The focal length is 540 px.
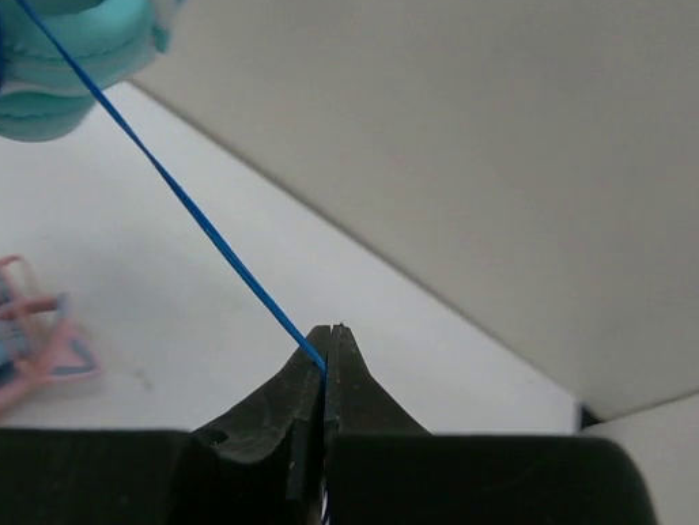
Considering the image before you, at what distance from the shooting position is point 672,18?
0.43 m

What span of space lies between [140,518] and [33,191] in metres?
0.62

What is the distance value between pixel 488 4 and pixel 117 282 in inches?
17.63

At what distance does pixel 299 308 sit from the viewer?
0.65 m

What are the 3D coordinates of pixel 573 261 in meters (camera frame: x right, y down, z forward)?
(0.267, -0.001, 0.635)

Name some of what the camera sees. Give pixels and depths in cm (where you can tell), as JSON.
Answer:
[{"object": "headphones", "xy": [61, 30], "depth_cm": 24.4}, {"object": "cable", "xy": [178, 193]}]

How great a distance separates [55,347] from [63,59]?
281 mm

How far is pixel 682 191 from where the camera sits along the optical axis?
20.65 inches

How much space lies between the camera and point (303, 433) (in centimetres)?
7.8

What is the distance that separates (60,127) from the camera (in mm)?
292

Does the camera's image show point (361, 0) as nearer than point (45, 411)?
No

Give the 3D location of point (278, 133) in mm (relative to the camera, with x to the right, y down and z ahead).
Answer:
(-88, -158, 660)

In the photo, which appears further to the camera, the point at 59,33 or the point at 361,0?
the point at 361,0

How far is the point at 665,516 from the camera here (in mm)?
640

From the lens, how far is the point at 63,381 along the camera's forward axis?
0.48 meters

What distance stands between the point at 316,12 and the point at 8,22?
35.2 centimetres

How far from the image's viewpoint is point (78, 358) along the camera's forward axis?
0.45 metres

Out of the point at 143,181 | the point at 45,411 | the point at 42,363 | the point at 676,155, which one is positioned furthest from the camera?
the point at 143,181
